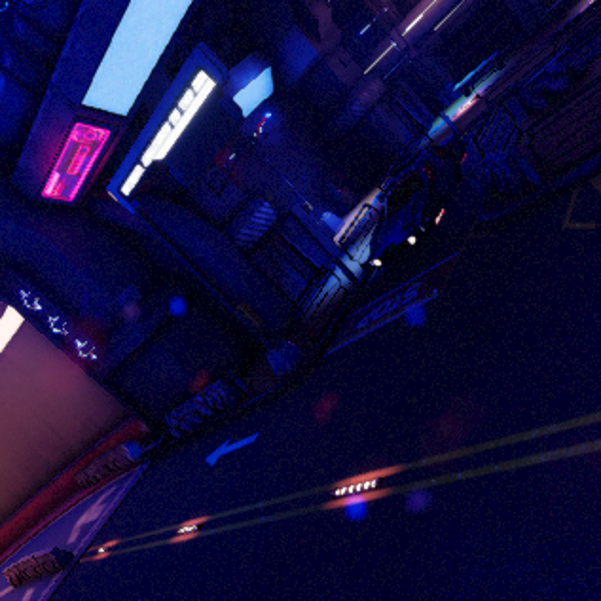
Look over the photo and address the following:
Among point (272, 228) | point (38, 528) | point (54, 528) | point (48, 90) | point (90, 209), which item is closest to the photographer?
point (48, 90)

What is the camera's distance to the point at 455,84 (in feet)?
112

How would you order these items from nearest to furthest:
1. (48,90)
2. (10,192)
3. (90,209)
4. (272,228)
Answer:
(48,90)
(10,192)
(90,209)
(272,228)

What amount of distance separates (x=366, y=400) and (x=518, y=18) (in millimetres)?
25305

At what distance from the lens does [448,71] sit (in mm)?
34055

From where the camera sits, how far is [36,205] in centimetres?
2110

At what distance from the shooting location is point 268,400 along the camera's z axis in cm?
1793

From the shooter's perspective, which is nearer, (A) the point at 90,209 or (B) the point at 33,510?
(A) the point at 90,209

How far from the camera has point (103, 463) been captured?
2735 centimetres

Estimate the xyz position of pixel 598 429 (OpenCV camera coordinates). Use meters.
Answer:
(3.43, 1.55, 7.19)

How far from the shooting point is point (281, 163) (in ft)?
104

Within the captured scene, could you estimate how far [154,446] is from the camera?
2309 cm

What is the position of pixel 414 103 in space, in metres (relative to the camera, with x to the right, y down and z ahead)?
(5.69, -9.85, 33.93)

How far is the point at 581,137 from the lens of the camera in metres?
15.0

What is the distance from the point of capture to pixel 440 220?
62.8 feet

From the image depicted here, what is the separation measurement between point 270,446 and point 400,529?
6870 millimetres

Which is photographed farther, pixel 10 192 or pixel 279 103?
pixel 279 103

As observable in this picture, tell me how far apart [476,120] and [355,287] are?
425 inches

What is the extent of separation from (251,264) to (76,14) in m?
9.38

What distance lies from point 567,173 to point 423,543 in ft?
30.5

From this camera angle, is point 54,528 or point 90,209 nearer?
point 90,209

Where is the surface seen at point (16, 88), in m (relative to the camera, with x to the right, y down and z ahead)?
(-8.36, -6.05, 18.23)

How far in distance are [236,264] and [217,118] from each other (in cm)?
819
